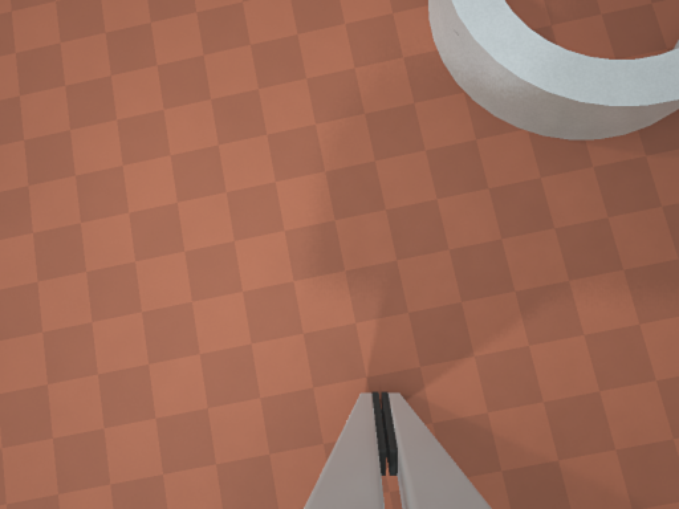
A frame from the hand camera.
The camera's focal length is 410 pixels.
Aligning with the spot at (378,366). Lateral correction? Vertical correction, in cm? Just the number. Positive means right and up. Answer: 0.0, 0.9
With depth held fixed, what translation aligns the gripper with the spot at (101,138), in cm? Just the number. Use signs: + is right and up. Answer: -10.2, 8.3
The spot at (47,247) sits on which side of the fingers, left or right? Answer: left
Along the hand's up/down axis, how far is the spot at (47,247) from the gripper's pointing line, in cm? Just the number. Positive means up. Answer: 4.4
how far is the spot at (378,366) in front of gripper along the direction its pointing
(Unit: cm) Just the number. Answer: 0.7
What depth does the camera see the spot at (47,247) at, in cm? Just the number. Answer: 14.8
